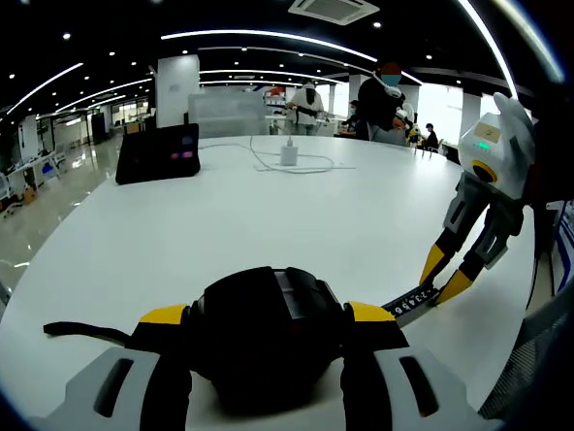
1. Let me know the depth of the surface at [310, 90]. Report lengths in cm. Return JSON.
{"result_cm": 224}
2. If I'm looking through this camera, how far away is the surface at [188, 310]? Report lengths in cm. Return JSON.
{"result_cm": 9}
3. So which is further, the surface at [333, 89] or the surface at [291, 124]? Return JSON.
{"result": "surface at [333, 89]"}
4. How much distance separates the camera from the surface at [251, 116]? Report lengths in cm. Return JSON.
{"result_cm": 108}
5. Estimate the real-world distance between the surface at [332, 237] and the surface at [291, 124]. Report lengths in cm. Return JSON.
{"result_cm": 267}
6. Find the real distance, not the image one, between the surface at [427, 92] and the surface at [310, 90]. Report lengths in cm. Return JSON.
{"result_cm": 442}
7. How far is the surface at [332, 237] from where the picture was taken? Report lengths in cm. Return JSON.
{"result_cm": 27}
8. is the camera less than 700cm away from the surface at [427, 92]
Return JSON.
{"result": true}
